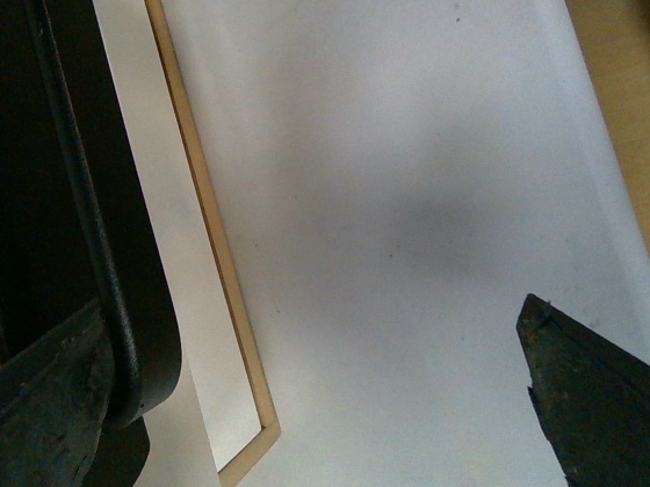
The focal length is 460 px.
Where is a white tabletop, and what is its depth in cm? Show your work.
Pixel: (396, 162)
Edges: (227, 230), (617, 163)
Apparent size = √((617 - 227)² + (230 - 163)²) = 396 px
True size ≈ 17.9 cm
Distance from the camera = focal length · true size / apparent size = 460 · 17.9 / 396 = 20.8 cm
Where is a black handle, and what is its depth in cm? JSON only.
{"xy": [60, 162], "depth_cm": 9.2}
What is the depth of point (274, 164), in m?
0.240
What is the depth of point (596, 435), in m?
0.079
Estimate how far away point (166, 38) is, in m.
0.258
